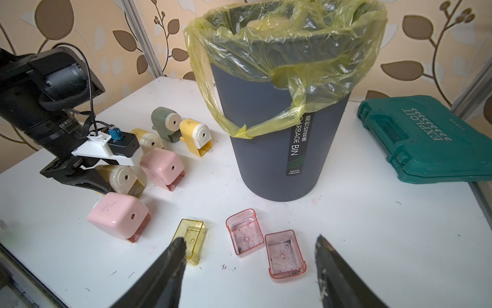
Query: sideways offset the yellow tray at x=192, y=240 vs gripper
Use centimetres. No need to be exact.
Result: left 11 centimeters
Query: Side of the cream-fronted yellow pencil sharpener at x=120, y=177 with respect to the end effector: left or right?
Result: left
Query: Distance the end effector must still advance to come level with the cream-fronted yellow pencil sharpener at x=120, y=177? Use centimetres. No need to be exact.
Result: 22 centimeters
Query: How far ahead of the fingertips, in the direction they point, is the yellow tray at x=192, y=240? Use centimetres. No need to be exact.
Result: 15 centimeters
